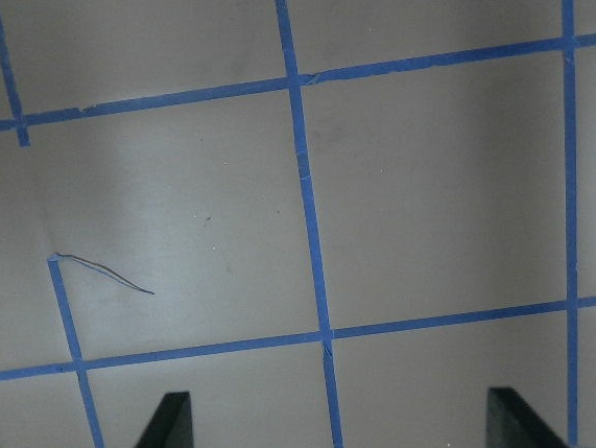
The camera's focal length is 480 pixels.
Point [448, 396] — depth?
about 48.5 cm
Distance of point [309, 124] from the lens?
about 42.8 cm
i need the depth for point [127, 185]
about 44.1 cm
Need depth of point [539, 131] from the camera.
about 42.7 cm
distance camera point [89, 421]
about 49.5 cm
Estimate the camera's range to point [209, 49].
about 41.5 cm
Camera-to-point [231, 277] range?
about 46.0 cm
